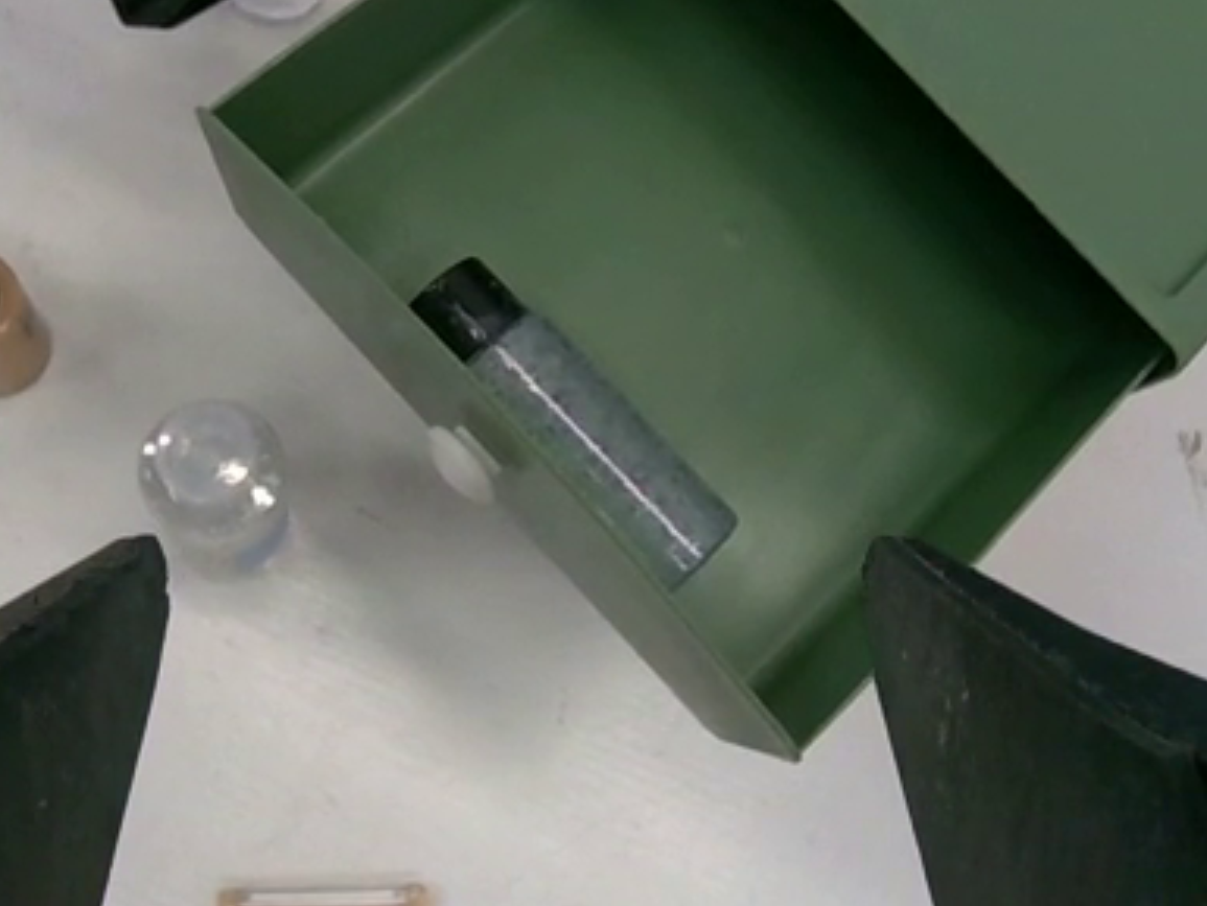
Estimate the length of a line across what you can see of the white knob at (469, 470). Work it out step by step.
True size: about 2.1 cm
Edges: (430, 428), (493, 497)
Size in pixels = sqrt((493 - 430)^2 + (497 - 428)^2) = 93 px
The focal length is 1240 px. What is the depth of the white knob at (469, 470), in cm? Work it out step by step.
Distance from the camera = focal length * true size / size in pixels = 1240 * 2.1 / 93 = 28.0 cm
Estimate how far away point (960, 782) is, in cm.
11.7
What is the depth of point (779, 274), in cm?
33.6
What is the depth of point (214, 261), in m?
0.462
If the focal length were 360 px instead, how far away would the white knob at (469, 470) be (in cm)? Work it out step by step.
Distance from the camera = focal length * true size / size in pixels = 360 * 2.1 / 93 = 8.1 cm
